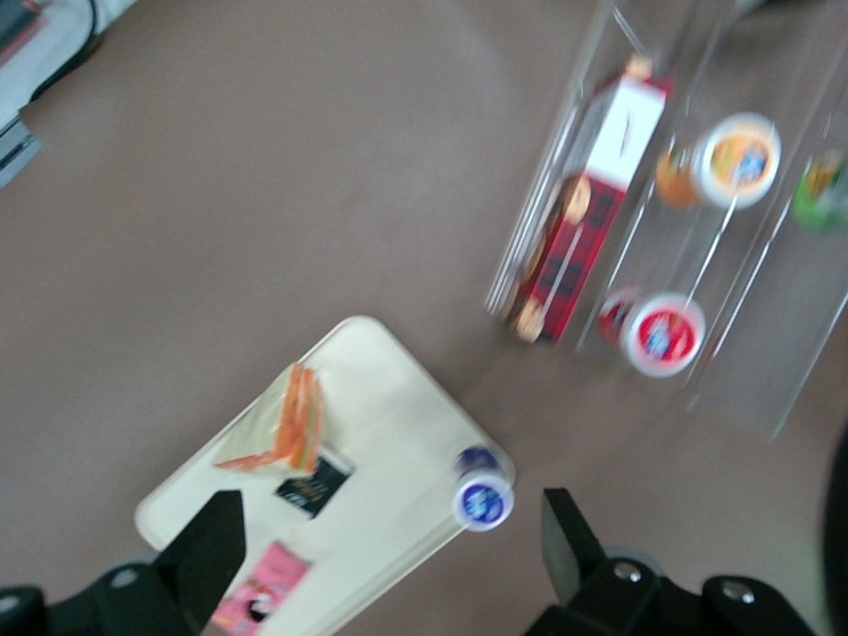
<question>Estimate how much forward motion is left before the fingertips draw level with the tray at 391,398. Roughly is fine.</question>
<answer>40cm</answer>
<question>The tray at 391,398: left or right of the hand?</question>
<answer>Left</answer>
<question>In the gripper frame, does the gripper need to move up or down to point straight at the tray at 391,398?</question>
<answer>Down</answer>
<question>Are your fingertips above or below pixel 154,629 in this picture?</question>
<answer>Above</answer>
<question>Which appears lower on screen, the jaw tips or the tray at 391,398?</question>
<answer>The jaw tips</answer>
